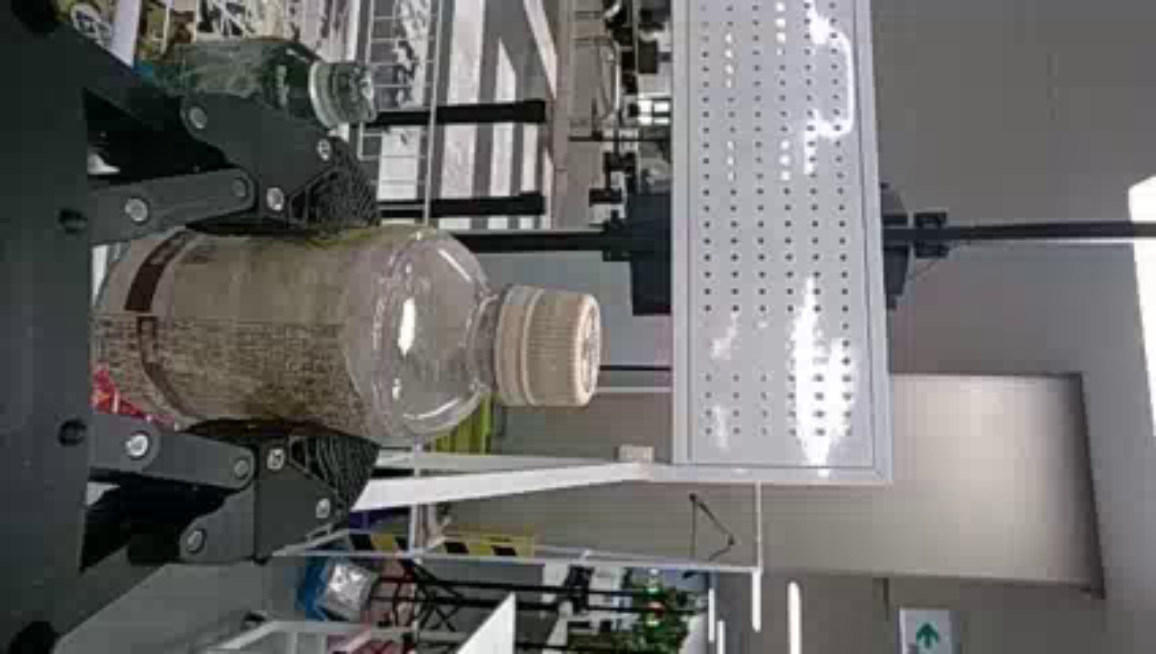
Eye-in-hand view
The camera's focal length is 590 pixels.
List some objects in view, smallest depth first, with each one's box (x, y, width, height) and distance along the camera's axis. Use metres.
- white perforated metal panel: [673, 0, 219, 482]; 0.540 m
- black metal pole: [883, 221, 273, 24]; 1.366 m
- black metal pole: [455, 229, 216, 24]; 1.556 m
- black metal pole: [376, 193, 169, 25]; 1.847 m

